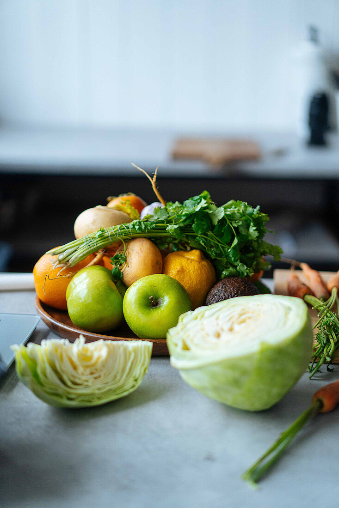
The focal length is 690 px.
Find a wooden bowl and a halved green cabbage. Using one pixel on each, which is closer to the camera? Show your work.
Wooden bowl: pixel (74, 331), depth ≈ 83.1 cm
Halved green cabbage: pixel (243, 348), depth ≈ 65.7 cm
Depths: 65.7 < 83.1
Answer: halved green cabbage
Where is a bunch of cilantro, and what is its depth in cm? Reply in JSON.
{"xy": [191, 231], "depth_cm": 89.1}
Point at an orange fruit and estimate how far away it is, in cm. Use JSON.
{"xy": [54, 282], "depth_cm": 88.4}
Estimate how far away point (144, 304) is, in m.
0.806
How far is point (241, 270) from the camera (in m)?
0.870
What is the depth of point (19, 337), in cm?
82.4
